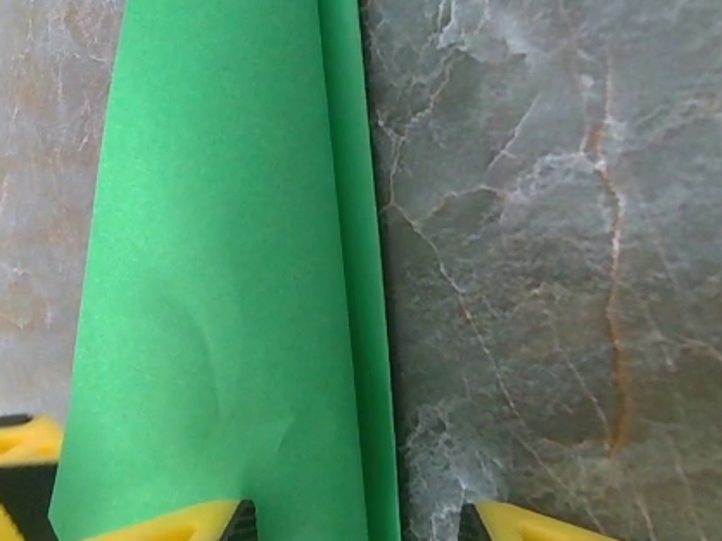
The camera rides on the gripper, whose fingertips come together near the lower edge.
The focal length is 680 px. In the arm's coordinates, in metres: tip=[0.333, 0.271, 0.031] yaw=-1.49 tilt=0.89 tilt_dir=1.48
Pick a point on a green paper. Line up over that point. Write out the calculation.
Green paper: at (232, 377)
Spot straight below the gripper: (434, 488)
Offset right in the picture: about -0.021 m
Offset up in the picture: about 0.018 m
Picture right, in the arm's axes = (cos(yaw), sin(yaw)) = (cos(-1.49), sin(-1.49)) = (0.081, -0.997)
Picture up, in the arm's axes = (-sin(yaw), cos(yaw)) = (0.997, 0.081)
Move = offset right * picture right + offset up * picture up = -0.021 * (0.081, -0.997) + 0.018 * (0.997, 0.081) = (0.016, 0.022) m
New position = tip + move = (0.333, 0.271) + (0.016, 0.022) = (0.349, 0.293) m
Length of the move = sqrt(0.016^2 + 0.022^2) = 0.027 m
Lined up to begin with (within 0.02 m)? 0.027 >= 0.02, so no
